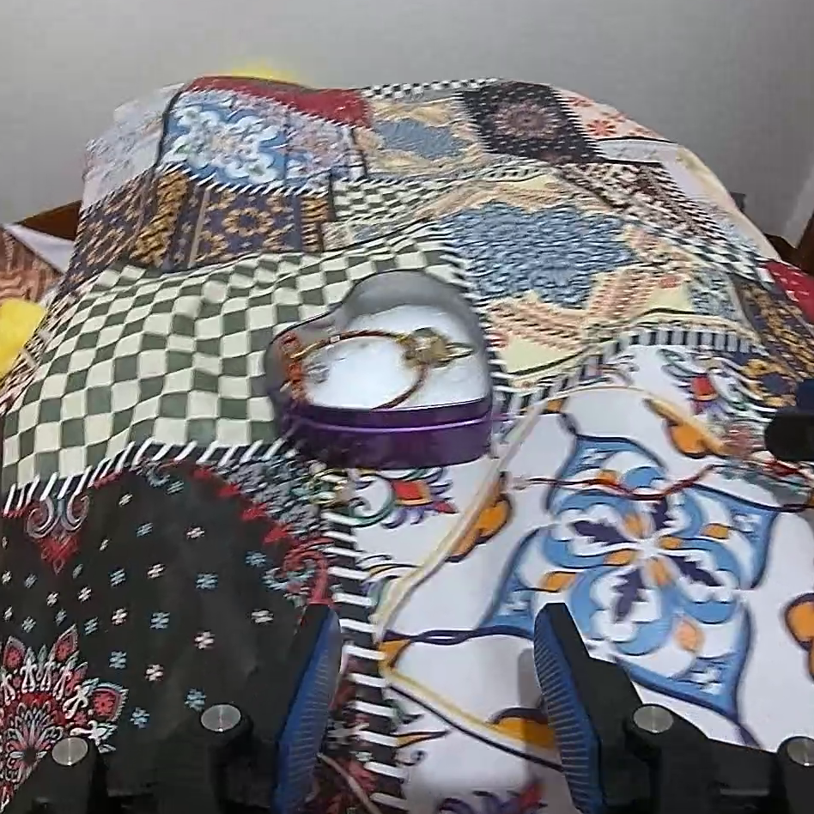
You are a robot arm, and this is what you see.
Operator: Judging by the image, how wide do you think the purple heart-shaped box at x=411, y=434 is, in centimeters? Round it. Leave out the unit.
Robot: 9
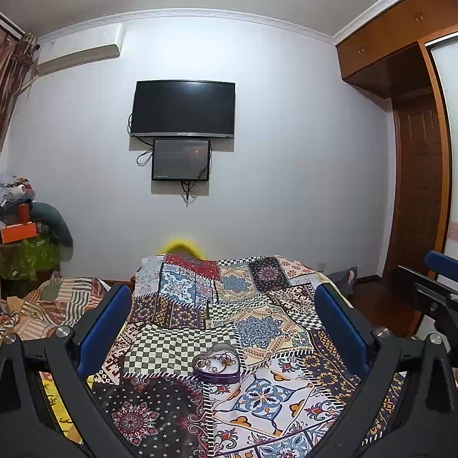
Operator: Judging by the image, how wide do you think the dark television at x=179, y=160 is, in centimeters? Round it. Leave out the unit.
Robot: 39
